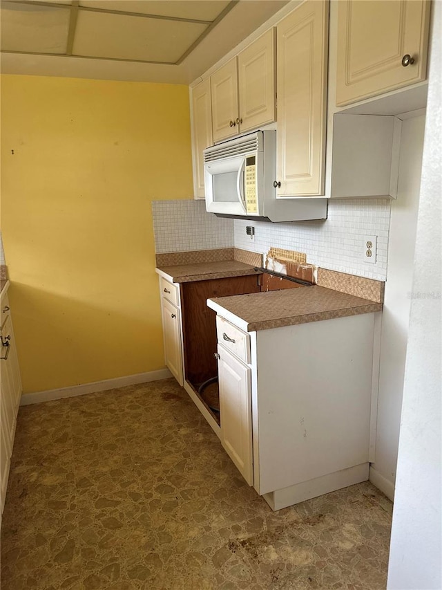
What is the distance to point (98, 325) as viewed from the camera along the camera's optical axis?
3059 millimetres

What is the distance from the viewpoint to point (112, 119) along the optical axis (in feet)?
9.27

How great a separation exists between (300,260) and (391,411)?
0.96 meters

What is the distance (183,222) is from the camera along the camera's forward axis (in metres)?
3.15

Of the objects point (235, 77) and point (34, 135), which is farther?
point (34, 135)

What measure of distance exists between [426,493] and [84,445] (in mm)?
2207

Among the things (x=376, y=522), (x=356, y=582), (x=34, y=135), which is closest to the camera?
(x=356, y=582)

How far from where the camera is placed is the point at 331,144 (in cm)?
157

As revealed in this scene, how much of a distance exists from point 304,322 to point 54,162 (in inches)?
81.9

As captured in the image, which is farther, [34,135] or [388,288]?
[34,135]

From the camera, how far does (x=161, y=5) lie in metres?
1.70

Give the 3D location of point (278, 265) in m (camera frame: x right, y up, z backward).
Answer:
(0.37, 0.19, -2.63)

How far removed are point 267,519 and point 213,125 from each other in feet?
7.34

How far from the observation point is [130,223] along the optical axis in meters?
3.00

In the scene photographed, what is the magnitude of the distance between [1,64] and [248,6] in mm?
1546

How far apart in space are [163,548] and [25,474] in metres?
0.96

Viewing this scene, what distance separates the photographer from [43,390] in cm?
300

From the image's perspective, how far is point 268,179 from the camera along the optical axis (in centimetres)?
198

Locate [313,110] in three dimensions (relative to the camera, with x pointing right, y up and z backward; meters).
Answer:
(0.37, 0.74, -1.63)

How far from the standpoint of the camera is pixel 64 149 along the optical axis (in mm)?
2760

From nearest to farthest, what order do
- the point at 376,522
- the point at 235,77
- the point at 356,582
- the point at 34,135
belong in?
the point at 356,582
the point at 376,522
the point at 235,77
the point at 34,135

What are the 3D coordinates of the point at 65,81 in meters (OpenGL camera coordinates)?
(-1.02, 1.40, -2.67)

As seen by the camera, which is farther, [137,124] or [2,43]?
[137,124]
